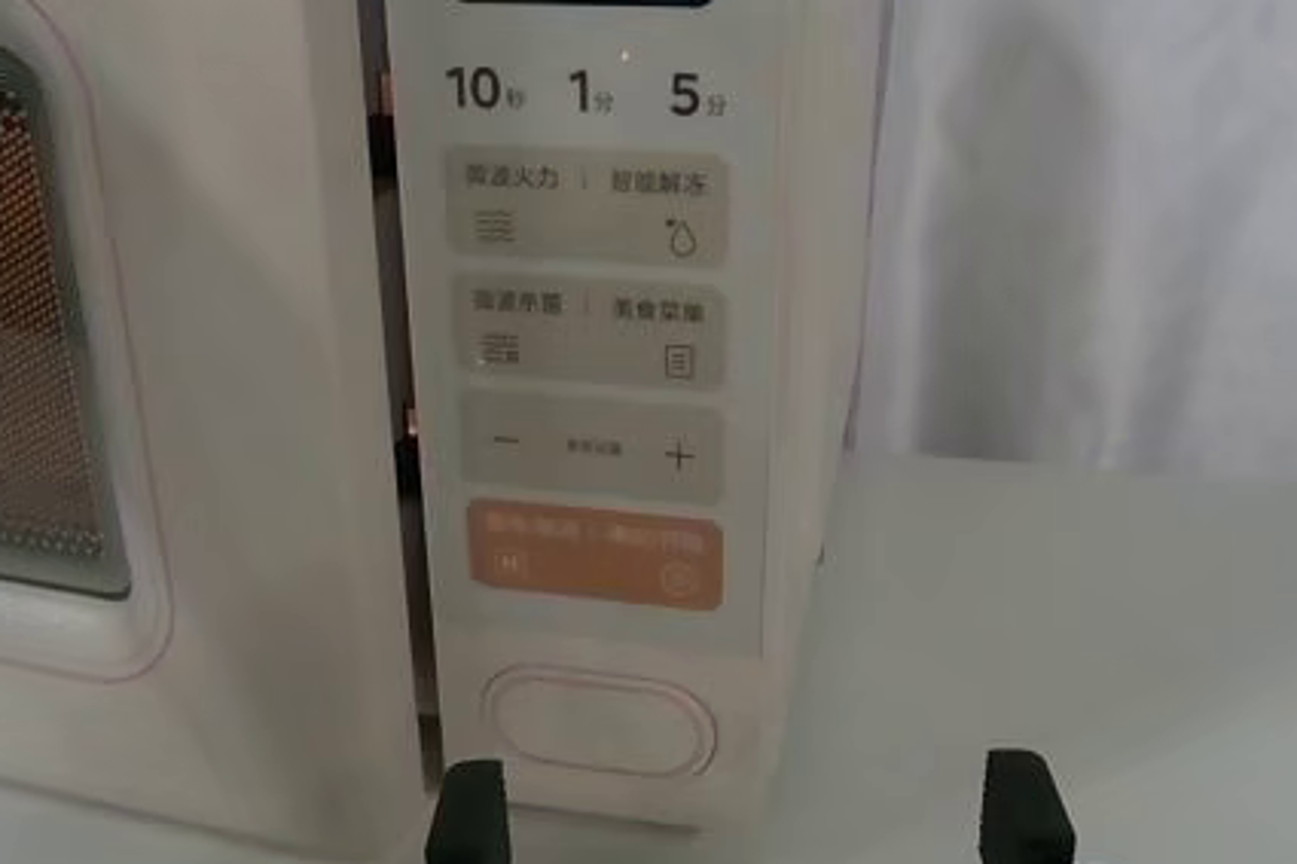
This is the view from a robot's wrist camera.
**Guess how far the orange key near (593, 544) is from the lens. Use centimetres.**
27.1

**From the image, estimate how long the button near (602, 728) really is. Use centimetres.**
5.7

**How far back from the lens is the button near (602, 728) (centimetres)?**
29.0

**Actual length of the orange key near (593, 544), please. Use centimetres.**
5.8

